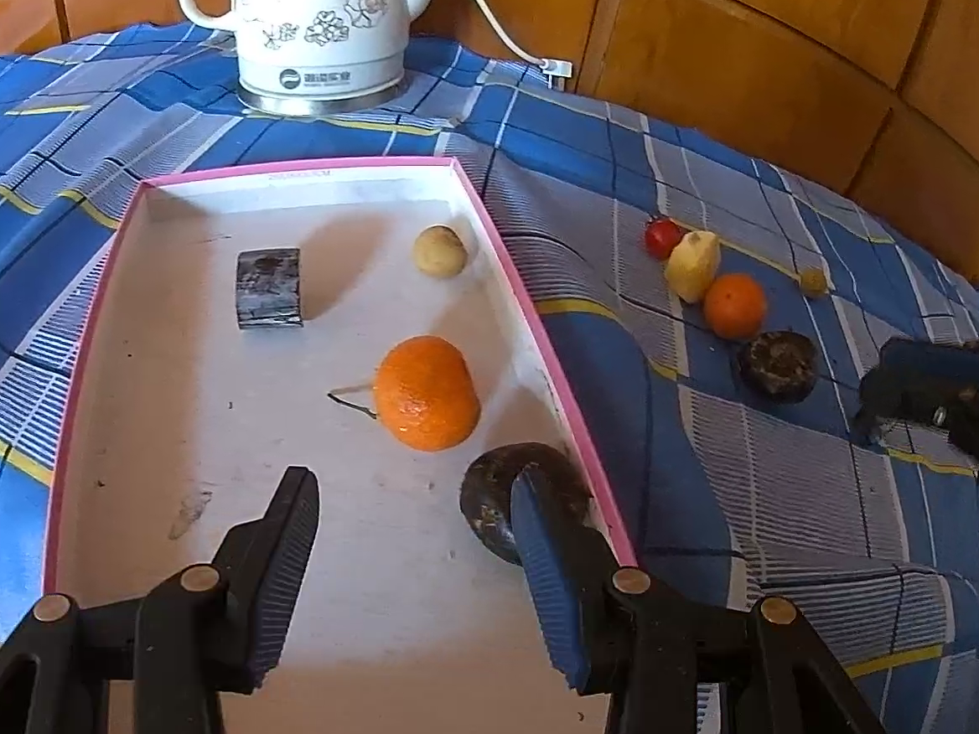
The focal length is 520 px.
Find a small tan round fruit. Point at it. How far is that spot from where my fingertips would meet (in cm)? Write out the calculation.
Where the fingertips would meet: pixel (411, 479), depth ≈ 13.1 cm
Small tan round fruit: pixel (437, 250), depth ≈ 24.6 cm
Ahead = object depth - fingertip depth = 24.6 - 13.1 = 11.5 cm
Right of the fingertips ≈ 1.2 cm
Down from the fingertips ≈ -8.1 cm
Distance = √(ahead² + right² + down²) = √(11.5² + 1.2² + (-8.1)²) = 14.1 cm
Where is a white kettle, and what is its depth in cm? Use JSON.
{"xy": [325, 0], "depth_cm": 31.4}
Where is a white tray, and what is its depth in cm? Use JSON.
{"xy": [414, 700], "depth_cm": 13.7}
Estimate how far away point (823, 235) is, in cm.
38.1
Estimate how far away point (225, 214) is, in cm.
28.3
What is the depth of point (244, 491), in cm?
17.9
